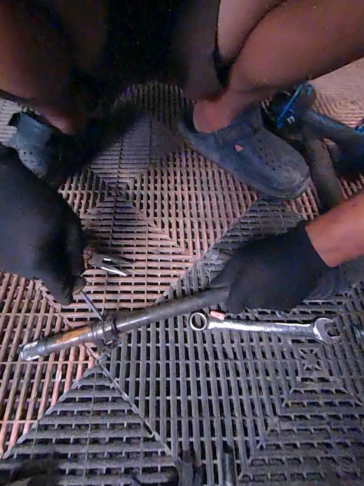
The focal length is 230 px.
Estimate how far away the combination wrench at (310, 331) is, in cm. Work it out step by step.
Edge pixels: (188, 317), (337, 332)
Real size parallel to the image plane ≈ 21.2 cm
Apparent size = √((337 − 188)² + (332 − 317)²) = 150 px
Depth = focal length × real size ÷ apparent size = 230 × 21.2 ÷ 150 = 32.5 cm
